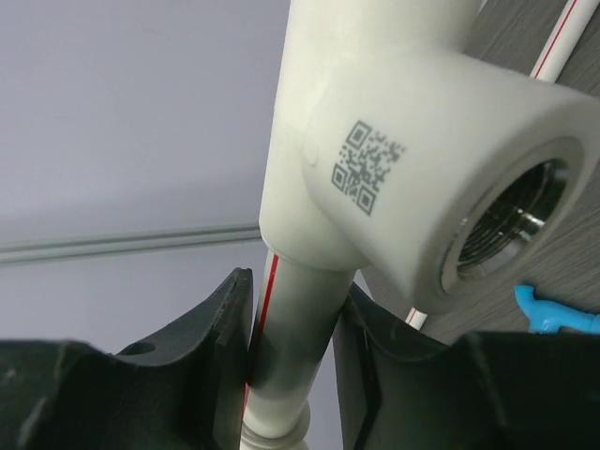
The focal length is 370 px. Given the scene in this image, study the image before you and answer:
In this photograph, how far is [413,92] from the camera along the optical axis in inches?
2.26

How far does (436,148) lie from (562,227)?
42.7 cm

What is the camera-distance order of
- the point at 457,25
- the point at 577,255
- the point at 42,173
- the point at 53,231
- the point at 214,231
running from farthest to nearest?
the point at 214,231, the point at 53,231, the point at 42,173, the point at 577,255, the point at 457,25

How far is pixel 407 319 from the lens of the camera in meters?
0.603

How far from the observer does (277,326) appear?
0.108m

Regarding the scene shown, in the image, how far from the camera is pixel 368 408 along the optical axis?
69 mm

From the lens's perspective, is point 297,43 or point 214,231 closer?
point 297,43

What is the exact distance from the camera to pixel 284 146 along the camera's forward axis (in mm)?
80

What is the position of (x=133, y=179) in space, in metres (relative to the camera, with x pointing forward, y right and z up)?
(0.555, -0.253, 0.072)

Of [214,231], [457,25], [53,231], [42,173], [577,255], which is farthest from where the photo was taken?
[214,231]

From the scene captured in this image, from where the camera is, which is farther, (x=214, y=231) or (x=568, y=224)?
(x=214, y=231)

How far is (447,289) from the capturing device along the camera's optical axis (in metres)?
0.066

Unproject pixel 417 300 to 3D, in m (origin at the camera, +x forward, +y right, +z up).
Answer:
(0.064, 0.020, -0.013)

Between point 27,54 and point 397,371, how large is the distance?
46.9 centimetres

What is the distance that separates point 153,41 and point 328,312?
40.5 centimetres

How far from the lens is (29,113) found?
0.418 meters

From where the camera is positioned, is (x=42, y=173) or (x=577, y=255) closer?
(x=577, y=255)

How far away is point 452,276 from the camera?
0.210ft

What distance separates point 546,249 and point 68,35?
0.554 m

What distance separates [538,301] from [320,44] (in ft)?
1.448

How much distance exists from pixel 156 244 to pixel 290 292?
62.3cm

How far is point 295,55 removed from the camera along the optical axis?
2.92 inches

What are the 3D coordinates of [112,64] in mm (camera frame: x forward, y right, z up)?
(402, -208, 180)
